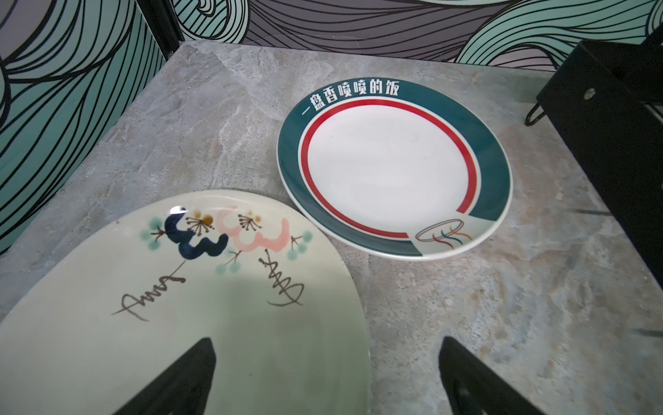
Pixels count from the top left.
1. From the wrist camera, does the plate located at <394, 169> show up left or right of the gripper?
right
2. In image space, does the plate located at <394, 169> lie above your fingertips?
yes
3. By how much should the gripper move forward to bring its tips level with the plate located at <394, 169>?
14.3 centimetres
